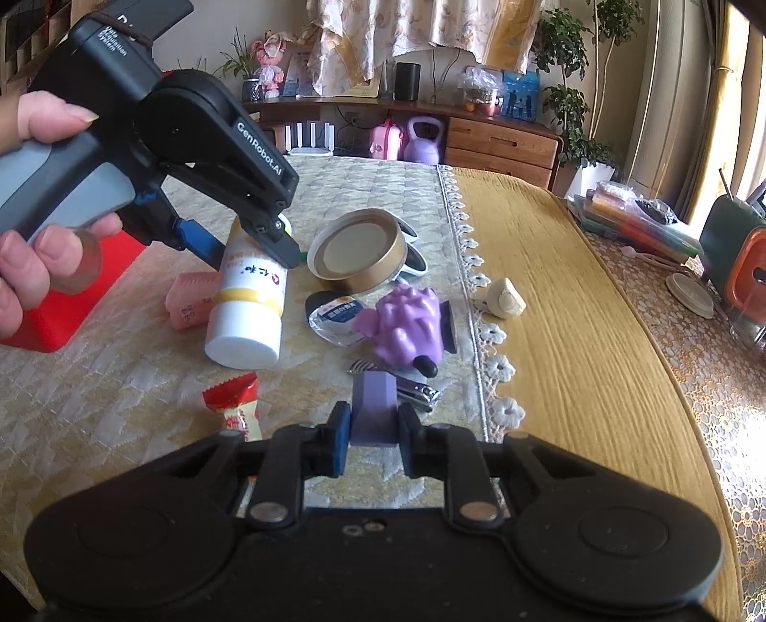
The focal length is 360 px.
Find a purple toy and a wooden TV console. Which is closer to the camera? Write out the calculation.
Purple toy: pixel (402, 325), depth ≈ 19.4 cm
Wooden TV console: pixel (522, 149), depth ≈ 135.0 cm
Compare the depths: 19.4 < 135.0
Closer to the camera: purple toy
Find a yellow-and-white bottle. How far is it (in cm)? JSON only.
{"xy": [243, 338], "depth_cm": 18.1}
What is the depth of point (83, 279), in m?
0.114
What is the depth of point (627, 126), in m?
1.216
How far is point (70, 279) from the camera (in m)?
0.105
